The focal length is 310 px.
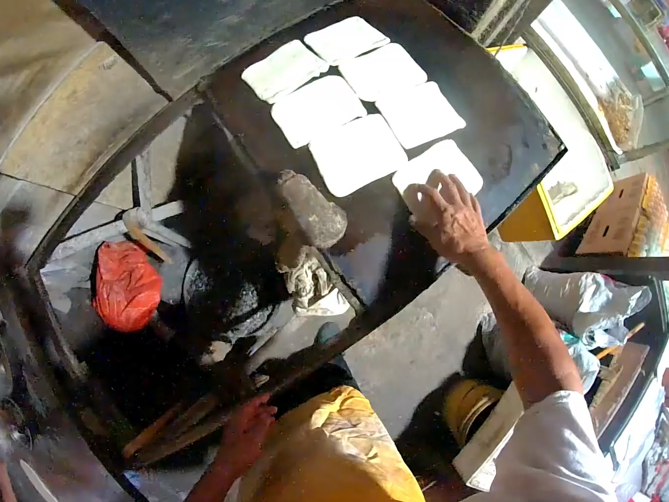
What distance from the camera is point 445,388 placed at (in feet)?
3.940

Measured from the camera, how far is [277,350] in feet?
3.728

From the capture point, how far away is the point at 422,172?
511 mm

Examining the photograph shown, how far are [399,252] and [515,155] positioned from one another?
33.0 cm

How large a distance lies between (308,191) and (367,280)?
0.177 meters

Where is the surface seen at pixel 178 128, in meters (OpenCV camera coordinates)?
(-0.378, -0.305, 0.632)

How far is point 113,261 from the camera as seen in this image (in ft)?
2.826

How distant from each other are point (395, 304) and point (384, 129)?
31.1 centimetres

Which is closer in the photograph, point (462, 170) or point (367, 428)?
point (462, 170)

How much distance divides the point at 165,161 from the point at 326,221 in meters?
0.542

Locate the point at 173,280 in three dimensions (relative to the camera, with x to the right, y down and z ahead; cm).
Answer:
(-61.4, 11.2, 104.7)

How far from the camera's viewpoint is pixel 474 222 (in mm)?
439

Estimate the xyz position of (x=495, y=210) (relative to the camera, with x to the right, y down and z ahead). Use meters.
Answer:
(0.306, -0.076, 0.517)

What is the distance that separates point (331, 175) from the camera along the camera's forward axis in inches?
19.97

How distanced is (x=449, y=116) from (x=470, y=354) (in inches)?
42.15

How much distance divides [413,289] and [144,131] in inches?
25.52

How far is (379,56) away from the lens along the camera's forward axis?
0.522m

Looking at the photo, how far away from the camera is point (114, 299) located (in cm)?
87.4

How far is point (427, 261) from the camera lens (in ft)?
1.687
